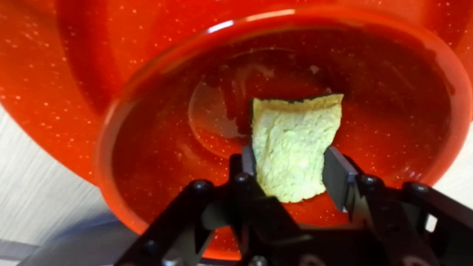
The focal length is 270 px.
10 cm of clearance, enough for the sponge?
Yes

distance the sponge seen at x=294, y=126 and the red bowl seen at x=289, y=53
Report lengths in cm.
4.1 cm

